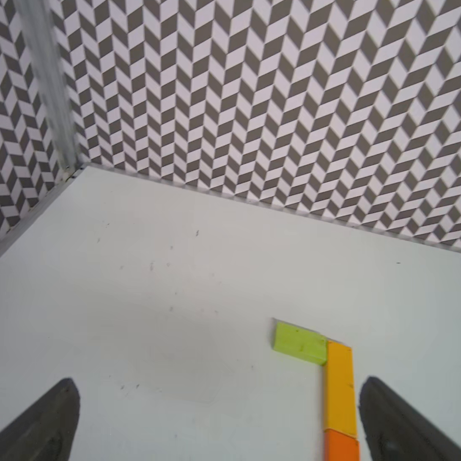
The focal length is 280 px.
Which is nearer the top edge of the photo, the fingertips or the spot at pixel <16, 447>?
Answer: The fingertips are closer to the top edge than the spot at pixel <16, 447>.
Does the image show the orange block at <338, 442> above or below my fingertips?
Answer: The orange block at <338, 442> appears below the fingertips in the image.
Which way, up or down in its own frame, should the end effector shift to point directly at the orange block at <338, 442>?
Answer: In gripper coordinates, the vertical direction toward the orange block at <338, 442> is down.
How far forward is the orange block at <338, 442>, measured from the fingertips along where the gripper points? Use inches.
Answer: About 3.6 in.
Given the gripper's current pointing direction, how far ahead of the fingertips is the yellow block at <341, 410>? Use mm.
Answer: About 115 mm, forward only.
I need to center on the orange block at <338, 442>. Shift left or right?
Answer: Right!
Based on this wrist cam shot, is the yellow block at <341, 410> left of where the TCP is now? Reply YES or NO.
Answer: NO
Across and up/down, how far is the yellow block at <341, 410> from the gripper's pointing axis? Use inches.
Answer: Move the gripper 5.5 in to the right and 8.0 in down.
